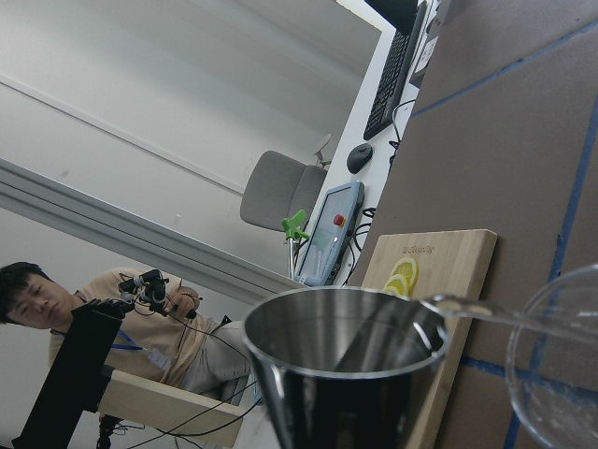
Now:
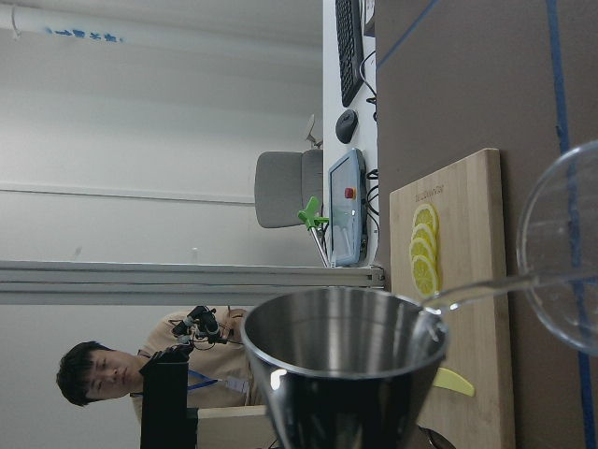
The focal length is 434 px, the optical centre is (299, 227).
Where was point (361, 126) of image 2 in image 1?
[373, 163]
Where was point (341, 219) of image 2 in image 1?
[321, 241]
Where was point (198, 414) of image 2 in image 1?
[112, 374]
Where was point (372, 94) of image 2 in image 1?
[396, 139]
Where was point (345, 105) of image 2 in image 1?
[365, 138]
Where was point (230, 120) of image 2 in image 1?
[250, 108]
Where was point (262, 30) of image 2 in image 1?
[313, 38]
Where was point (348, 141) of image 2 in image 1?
[355, 172]
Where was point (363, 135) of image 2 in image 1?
[372, 172]
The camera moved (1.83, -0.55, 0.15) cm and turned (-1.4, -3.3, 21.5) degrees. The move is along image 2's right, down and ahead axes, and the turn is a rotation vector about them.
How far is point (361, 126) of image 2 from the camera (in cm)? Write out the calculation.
Same point in image 1: (373, 163)
Lens distortion: small
With the camera's turn undone = (373, 163) rotated by (1.4, 3.3, -21.5) degrees = (368, 124)
Shift in x = 368 - 361 = 7 px, too small to triangulate
Estimated depth: about 115.6 cm
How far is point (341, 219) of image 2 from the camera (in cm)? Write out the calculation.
Same point in image 1: (321, 241)
Lens distortion: small
With the camera's turn undone = (321, 241) rotated by (1.4, 3.3, -21.5) degrees = (347, 217)
Shift in x = 347 - 341 = 6 px, too small to triangulate
Estimated depth: about 120.1 cm
